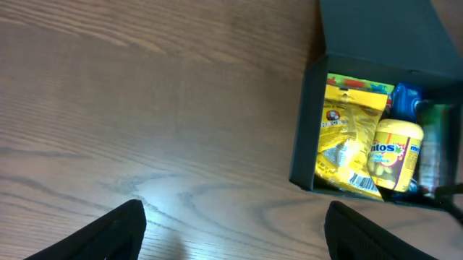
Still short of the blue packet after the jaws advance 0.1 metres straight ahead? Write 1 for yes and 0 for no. 1
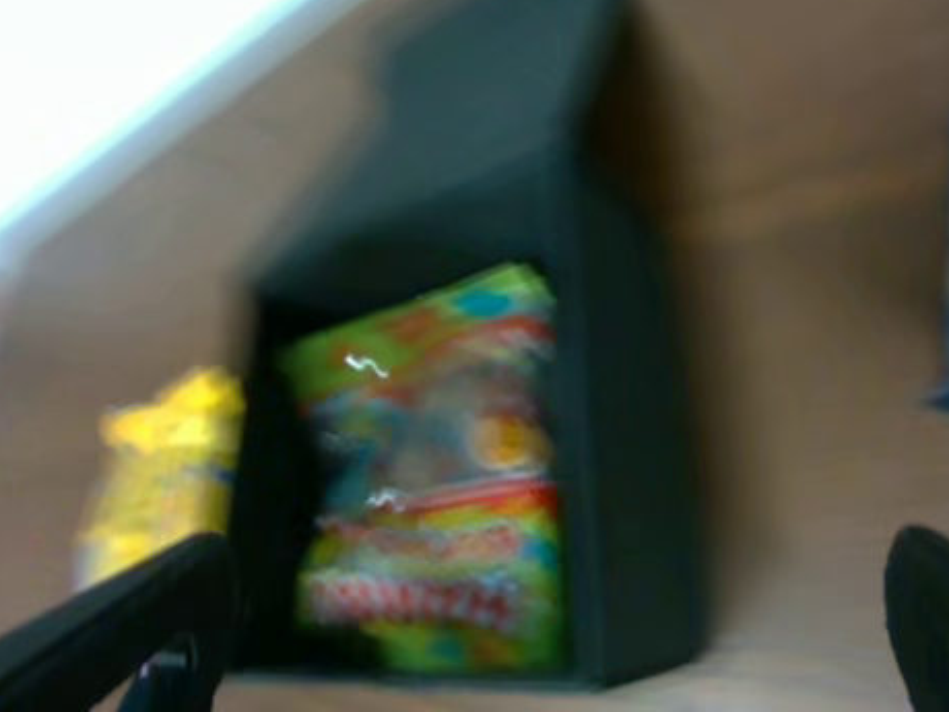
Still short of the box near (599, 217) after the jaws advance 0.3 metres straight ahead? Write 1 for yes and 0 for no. 0
